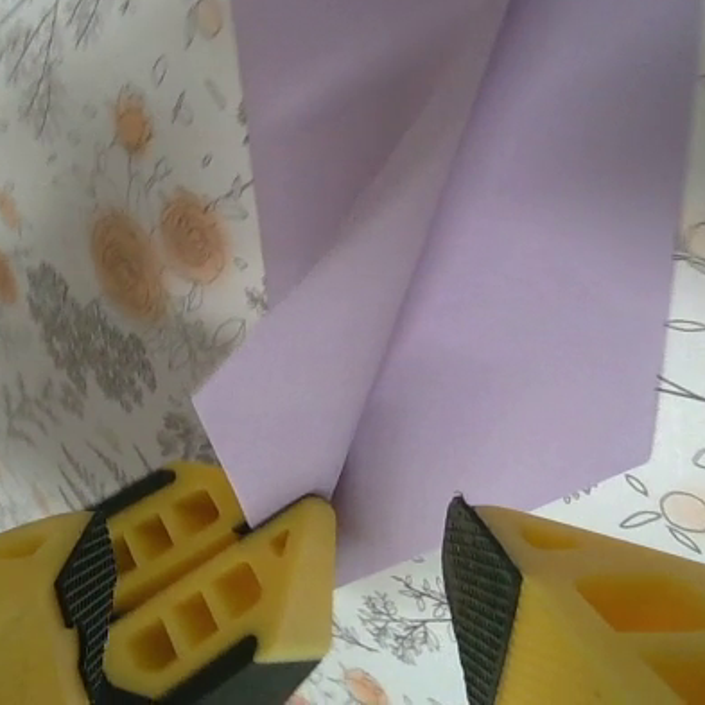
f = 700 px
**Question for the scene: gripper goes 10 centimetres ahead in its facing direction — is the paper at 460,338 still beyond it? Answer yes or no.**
no

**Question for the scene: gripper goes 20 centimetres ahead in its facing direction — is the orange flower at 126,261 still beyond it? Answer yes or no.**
no

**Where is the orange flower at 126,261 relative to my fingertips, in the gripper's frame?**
left by 4.9 centimetres; down by 2.4 centimetres; forward by 14.7 centimetres

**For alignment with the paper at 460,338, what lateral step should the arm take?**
right by 4.0 centimetres

